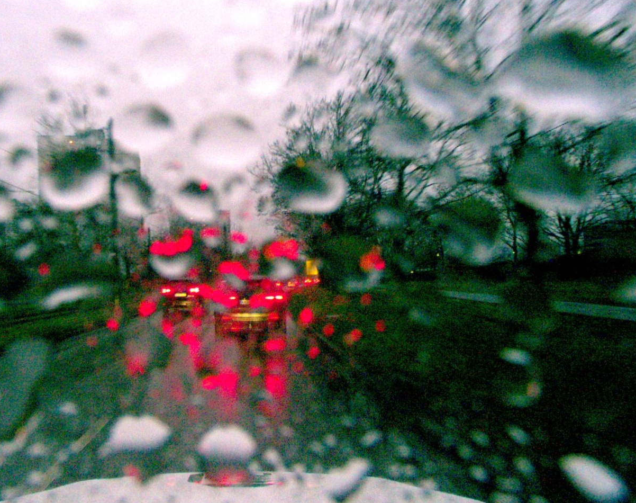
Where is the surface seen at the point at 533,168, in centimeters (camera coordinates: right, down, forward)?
(398, -156, 1100)

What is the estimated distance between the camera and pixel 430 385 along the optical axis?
650 centimetres

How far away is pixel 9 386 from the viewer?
22.1 feet

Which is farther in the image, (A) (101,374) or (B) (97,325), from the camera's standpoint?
(B) (97,325)

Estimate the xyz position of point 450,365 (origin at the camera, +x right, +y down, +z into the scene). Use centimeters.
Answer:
(177, 160, 765)

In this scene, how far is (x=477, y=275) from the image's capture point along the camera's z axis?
5894 centimetres

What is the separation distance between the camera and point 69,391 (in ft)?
21.0

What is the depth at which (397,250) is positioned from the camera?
2077 cm

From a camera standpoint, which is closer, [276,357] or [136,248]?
[276,357]

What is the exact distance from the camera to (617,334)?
34.6ft

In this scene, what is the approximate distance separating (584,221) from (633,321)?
5317 centimetres

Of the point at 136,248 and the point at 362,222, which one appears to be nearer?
the point at 362,222

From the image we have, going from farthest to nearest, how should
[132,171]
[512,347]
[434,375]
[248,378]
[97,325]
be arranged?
[132,171] > [97,325] > [248,378] > [512,347] > [434,375]

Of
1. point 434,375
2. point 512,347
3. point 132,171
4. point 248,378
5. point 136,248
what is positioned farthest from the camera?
point 136,248

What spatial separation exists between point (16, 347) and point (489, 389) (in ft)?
29.7

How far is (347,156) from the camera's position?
1308cm

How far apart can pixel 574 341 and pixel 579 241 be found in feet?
186

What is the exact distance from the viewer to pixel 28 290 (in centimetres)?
5804

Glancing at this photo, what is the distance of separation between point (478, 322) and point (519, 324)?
992 mm

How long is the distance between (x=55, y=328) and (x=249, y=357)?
19.9ft

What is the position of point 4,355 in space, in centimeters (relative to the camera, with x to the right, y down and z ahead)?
(-625, 203, 915)

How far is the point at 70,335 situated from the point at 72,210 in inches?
226

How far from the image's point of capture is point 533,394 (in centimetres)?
596
